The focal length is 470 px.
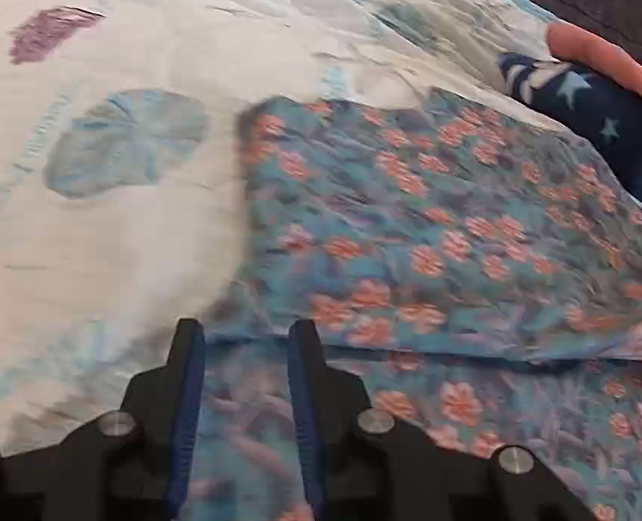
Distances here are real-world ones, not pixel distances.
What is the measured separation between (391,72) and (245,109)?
0.526 ft

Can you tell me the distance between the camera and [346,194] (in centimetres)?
24.4

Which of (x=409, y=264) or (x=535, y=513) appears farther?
(x=409, y=264)

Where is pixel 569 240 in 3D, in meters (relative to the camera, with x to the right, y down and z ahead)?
(0.171, -0.010, 0.289)

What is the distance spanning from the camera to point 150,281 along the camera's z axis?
0.187m

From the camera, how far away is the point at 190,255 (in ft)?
0.663

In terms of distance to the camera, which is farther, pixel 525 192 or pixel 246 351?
pixel 525 192

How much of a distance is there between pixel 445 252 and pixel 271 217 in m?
0.093

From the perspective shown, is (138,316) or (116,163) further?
(116,163)

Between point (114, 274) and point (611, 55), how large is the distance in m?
0.518

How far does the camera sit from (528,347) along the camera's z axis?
0.213 m

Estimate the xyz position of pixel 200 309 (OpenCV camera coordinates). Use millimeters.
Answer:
(-48, 20, 185)

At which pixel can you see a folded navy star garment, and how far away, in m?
(624, 125), 0.383 m

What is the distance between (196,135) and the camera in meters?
0.261

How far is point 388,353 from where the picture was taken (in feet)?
0.618

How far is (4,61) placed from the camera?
0.324 metres

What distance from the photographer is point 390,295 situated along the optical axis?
8.20 inches

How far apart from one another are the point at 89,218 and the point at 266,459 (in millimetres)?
147
